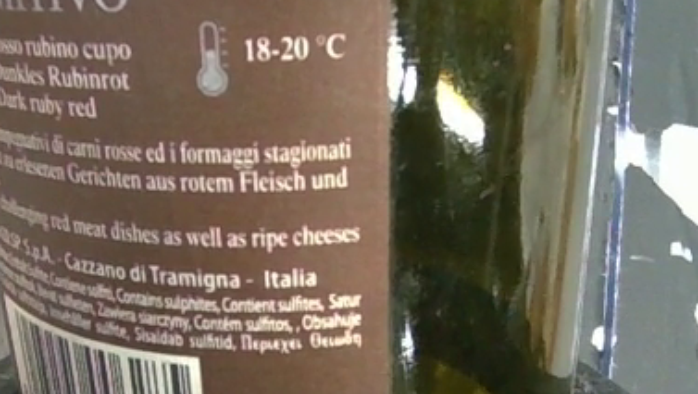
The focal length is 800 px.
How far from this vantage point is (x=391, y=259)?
0.073 metres

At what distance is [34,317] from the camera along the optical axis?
8.0cm

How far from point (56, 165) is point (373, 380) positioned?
35 millimetres

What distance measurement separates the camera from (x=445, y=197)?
74 mm

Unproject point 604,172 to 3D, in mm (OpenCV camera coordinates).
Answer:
(85, -8, 271)

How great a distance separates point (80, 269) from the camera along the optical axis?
0.240 ft

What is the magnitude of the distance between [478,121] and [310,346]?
26 mm

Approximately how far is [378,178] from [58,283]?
0.107 feet

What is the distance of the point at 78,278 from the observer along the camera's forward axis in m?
0.074

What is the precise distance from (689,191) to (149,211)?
9.99 inches

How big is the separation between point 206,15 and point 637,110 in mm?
242

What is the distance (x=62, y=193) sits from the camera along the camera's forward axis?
0.072 metres

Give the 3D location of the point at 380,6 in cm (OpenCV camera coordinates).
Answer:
(0.2, -1.5, 6.7)

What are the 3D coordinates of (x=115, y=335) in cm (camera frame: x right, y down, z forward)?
(-2.2, 1.3, 7.4)

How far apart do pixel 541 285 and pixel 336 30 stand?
0.036 metres

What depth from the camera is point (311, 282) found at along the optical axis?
7.1 centimetres

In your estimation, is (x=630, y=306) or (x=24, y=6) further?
(x=630, y=306)

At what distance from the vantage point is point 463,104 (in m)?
0.072

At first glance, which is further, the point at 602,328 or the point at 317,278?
the point at 602,328

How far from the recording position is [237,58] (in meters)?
0.065
